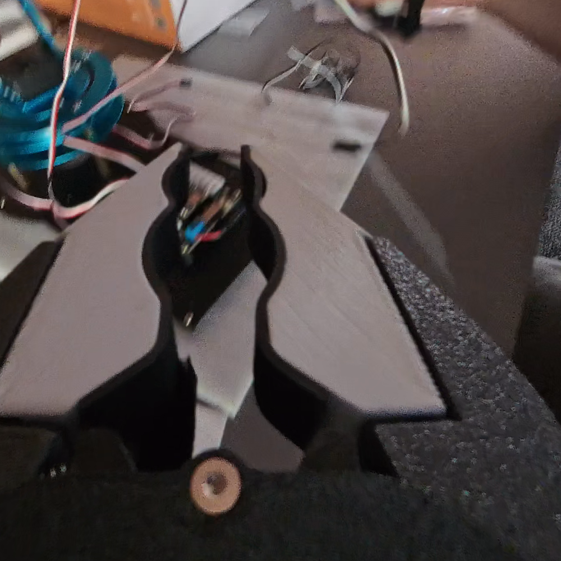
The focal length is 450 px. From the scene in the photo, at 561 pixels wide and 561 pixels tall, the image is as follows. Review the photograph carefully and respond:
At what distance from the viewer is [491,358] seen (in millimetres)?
79

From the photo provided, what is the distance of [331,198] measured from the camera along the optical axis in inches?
13.54

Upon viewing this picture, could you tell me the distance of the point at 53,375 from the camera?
6.8 cm

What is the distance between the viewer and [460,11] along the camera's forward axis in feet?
1.513

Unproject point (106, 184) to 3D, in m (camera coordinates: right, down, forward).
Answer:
(-0.143, -0.080, 0.347)

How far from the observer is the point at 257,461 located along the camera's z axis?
0.846 ft

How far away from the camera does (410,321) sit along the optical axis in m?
0.083

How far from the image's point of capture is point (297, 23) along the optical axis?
1.590 feet

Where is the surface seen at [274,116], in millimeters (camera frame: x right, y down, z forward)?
(-7, -152, 395)

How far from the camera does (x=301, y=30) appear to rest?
478mm

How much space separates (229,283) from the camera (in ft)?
0.977
